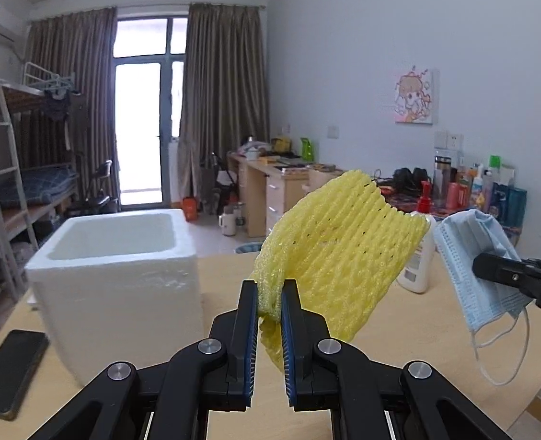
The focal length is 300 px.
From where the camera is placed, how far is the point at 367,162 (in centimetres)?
188.6

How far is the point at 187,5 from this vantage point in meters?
3.010

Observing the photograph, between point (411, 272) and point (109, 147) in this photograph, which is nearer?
point (411, 272)

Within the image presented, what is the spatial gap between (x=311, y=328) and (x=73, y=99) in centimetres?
361.5

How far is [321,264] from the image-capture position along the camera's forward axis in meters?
0.133

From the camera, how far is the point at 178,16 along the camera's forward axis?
3114 mm

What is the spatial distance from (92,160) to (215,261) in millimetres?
3390

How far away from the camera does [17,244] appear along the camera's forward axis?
1.690 metres

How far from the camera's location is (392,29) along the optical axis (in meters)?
1.415

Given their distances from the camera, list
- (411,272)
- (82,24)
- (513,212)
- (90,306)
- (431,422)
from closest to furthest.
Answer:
1. (431,422)
2. (90,306)
3. (411,272)
4. (513,212)
5. (82,24)

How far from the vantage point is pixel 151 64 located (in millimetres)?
3259

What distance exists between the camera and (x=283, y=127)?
3278mm

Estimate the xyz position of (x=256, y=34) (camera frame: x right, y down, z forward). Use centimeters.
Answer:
(-18.1, -247.0, 337.5)

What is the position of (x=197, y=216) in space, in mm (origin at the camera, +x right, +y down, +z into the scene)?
(-863, -40, 3433)

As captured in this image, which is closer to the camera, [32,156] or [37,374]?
[37,374]

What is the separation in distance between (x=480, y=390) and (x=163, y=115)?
3954 mm

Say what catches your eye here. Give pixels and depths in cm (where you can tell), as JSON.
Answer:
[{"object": "black phone", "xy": [9, 373]}, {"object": "open white foam box", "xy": [117, 262], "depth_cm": 23.5}, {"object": "yellow foam fruit net", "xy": [342, 253]}]

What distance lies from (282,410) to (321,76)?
255.1 centimetres
